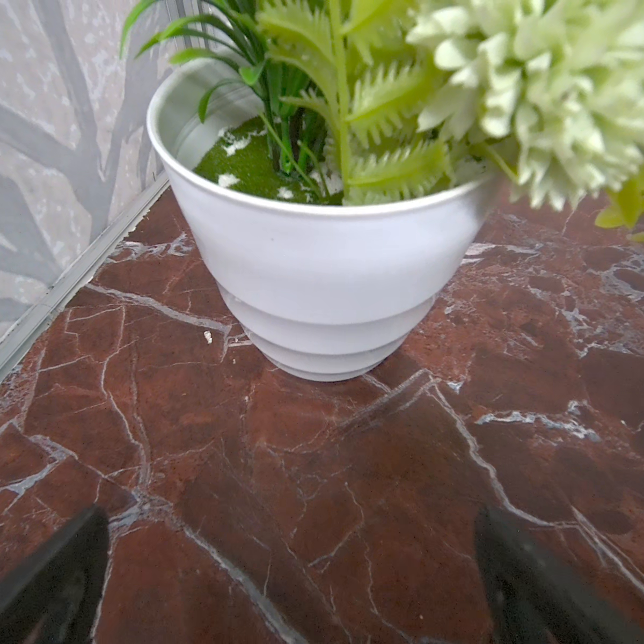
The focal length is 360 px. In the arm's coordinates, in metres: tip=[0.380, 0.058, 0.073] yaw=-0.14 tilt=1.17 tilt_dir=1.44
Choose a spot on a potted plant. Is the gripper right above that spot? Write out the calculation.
Potted plant: at (395, 103)
Where the gripper would land: (299, 565)
Offset right in the picture: about 0.027 m
Offset up in the picture: about 0.068 m
Picture right, in the arm's axes = (cos(yaw), sin(yaw)) = (cos(-0.14), sin(-0.14)) = (0.990, -0.140)
Picture up, in the arm's axes = (-sin(yaw), cos(yaw)) = (0.140, 0.990)
Move = offset right * picture right + offset up * picture up = 0.027 * (0.990, -0.140) + 0.068 * (0.140, 0.990) = (0.036, 0.064) m
Target = tip + move = (0.380, 0.058) + (0.036, 0.064) = (0.416, 0.122) m
Distance to move = sqrt(0.036^2 + 0.064^2) = 0.073 m
Lined up (within 0.02 m)? 0.073 >= 0.02, so no
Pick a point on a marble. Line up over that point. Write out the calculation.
Marble: at (592, 394)
Where the gripper would land: (299, 565)
Offset right in the picture: about 0.149 m
Offset up in the picture: about 0.067 m
Picture right, in the arm's axes = (cos(yaw), sin(yaw)) = (cos(-0.14), sin(-0.14)) = (0.990, -0.140)
Picture up, in the arm's axes = (-sin(yaw), cos(yaw)) = (0.140, 0.990)
Move = offset right * picture right + offset up * picture up = 0.149 * (0.990, -0.140) + 0.067 * (0.140, 0.990) = (0.157, 0.045) m
Target = tip + move = (0.380, 0.058) + (0.157, 0.045) = (0.537, 0.103) m
Distance to move = sqrt(0.157^2 + 0.045^2) = 0.163 m
Lined up before moving (within 0.02 m)? 0.163 >= 0.02, so no
